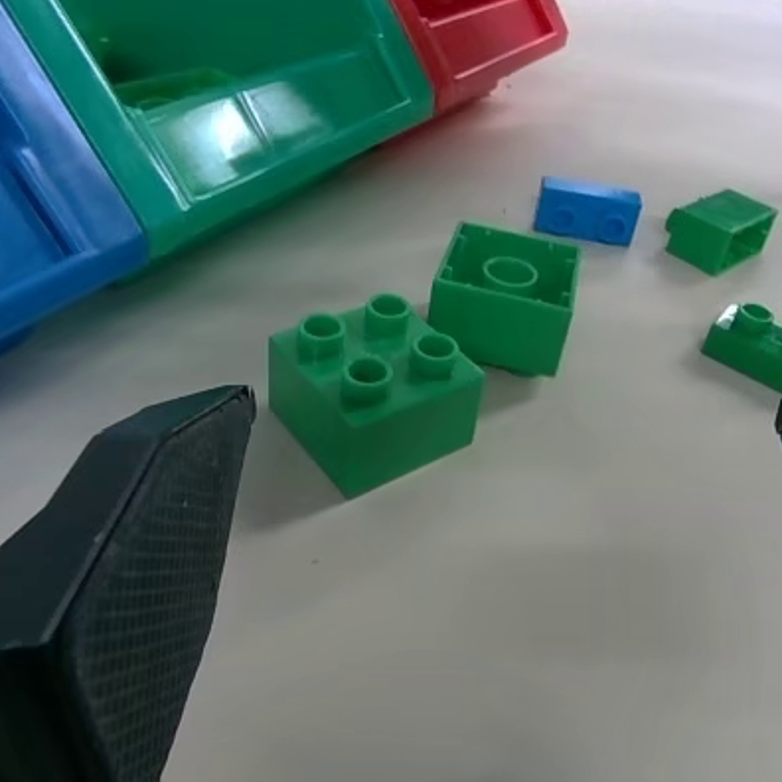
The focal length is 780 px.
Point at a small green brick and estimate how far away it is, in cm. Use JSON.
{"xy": [715, 232], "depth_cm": 24.1}
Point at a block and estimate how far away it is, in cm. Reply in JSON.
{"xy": [378, 393], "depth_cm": 14.6}
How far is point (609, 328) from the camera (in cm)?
21.3
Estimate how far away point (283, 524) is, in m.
0.145
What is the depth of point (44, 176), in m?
0.145
